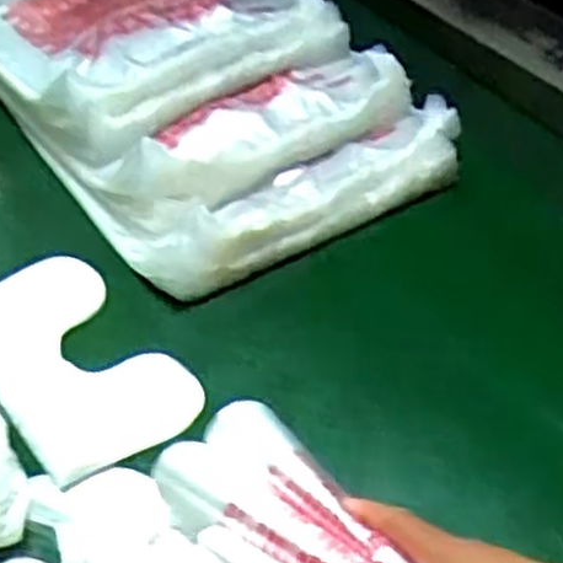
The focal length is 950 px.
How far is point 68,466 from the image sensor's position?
61.8 centimetres

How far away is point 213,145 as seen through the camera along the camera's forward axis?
785 mm

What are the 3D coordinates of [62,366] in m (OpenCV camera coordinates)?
(-0.155, 0.060, 0.666)

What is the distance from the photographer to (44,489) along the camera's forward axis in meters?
0.601

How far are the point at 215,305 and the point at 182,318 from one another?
0.036 meters

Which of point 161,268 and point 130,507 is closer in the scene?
point 130,507

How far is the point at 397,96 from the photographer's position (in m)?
0.851

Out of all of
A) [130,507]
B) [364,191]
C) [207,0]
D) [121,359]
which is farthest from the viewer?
[207,0]

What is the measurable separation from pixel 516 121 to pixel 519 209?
0.075 m

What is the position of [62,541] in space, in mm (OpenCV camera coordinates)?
(-136, 160, 572)

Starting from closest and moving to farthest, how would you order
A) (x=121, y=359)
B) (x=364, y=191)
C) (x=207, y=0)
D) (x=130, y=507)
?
(x=130, y=507)
(x=121, y=359)
(x=364, y=191)
(x=207, y=0)

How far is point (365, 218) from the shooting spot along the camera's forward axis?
0.781m

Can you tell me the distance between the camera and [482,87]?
842 millimetres

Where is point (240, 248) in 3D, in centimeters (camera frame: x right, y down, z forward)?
(-3.1, -2.4, 72.5)

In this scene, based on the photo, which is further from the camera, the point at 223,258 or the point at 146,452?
the point at 223,258

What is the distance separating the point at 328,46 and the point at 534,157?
0.699 ft

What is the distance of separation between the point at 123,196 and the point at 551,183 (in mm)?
355

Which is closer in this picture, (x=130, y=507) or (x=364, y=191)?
(x=130, y=507)

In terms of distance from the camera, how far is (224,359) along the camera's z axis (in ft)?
2.270

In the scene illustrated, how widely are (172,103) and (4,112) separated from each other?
0.162 meters

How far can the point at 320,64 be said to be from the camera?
0.868 meters

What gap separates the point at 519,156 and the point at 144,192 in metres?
0.312

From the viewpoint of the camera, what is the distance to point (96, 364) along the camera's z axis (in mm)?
666
